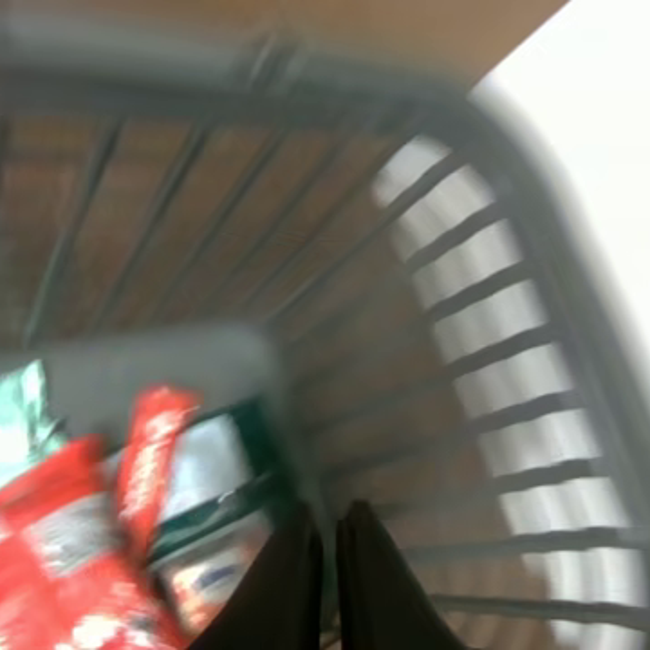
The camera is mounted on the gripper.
(1) Left or right: which lateral move takes the gripper away from the grey basket at x=44, y=183?
Solution: right
(2) Tell me whether the grey basket at x=44, y=183 has to head closer to the camera or farther from the camera to reach the red snack packet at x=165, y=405.
Solution: farther
(3) Vertically in the image, from the red snack packet to the grey basket at x=44, y=183: up or down?
Solution: up
(4) Sideways direction to move the gripper toward the red snack packet?
Solution: left
